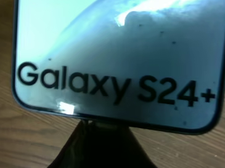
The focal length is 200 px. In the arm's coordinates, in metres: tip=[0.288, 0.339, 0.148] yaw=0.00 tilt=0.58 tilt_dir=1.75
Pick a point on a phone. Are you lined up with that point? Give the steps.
Phone: pixel (122, 28)
Spot straight below the gripper: (107, 131)
Gap right in the picture ≈ 0.009 m
Gap up in the picture ≈ 0.040 m
Picture right, in the arm's axes = (cos(yaw), sin(yaw)) = (cos(0.00), sin(0.00)) = (1.000, 0.000)
Picture up, in the arm's axes = (-sin(yaw), cos(yaw)) = (0.000, 1.000)
Move = gap right × picture right + gap up × picture up = 0.009 × (1.000, 0.000) + 0.040 × (0.000, 1.000) = (0.009, 0.040) m
New position = tip + move = (0.288, 0.339) + (0.009, 0.040) = (0.297, 0.379) m
Length of the move = √(0.009² + 0.040²) = 0.041 m
Lined up (within 0.02 m)? 0.041 ≥ 0.02, so no
